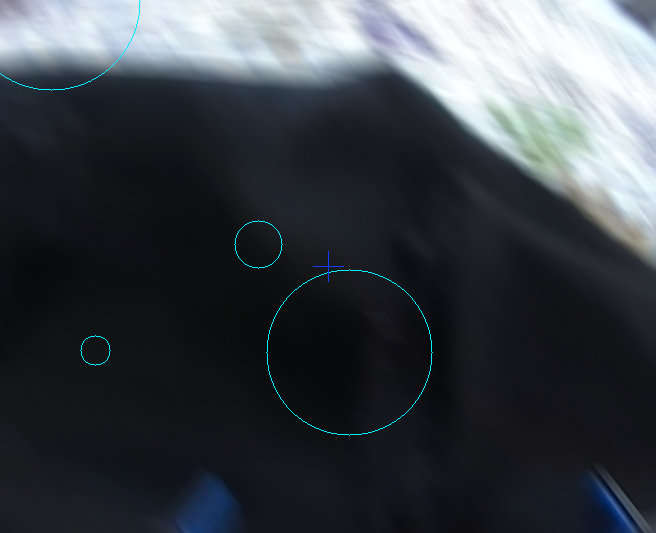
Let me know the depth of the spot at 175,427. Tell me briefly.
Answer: I'd estimate 11.8 cm.
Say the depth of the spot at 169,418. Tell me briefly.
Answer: 11.9 cm from the camera.
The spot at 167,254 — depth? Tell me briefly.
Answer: Roughly 13.6 cm from the viewpoint.
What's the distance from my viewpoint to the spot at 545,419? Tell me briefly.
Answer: Approximately 12.2 cm.
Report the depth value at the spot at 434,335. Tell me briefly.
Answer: I'd estimate 13.0 cm.
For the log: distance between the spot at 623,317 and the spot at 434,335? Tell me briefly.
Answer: Around 7.6 cm, point to point.
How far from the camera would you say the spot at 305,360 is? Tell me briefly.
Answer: It's 13.0 cm away.
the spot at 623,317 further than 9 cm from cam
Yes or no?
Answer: yes
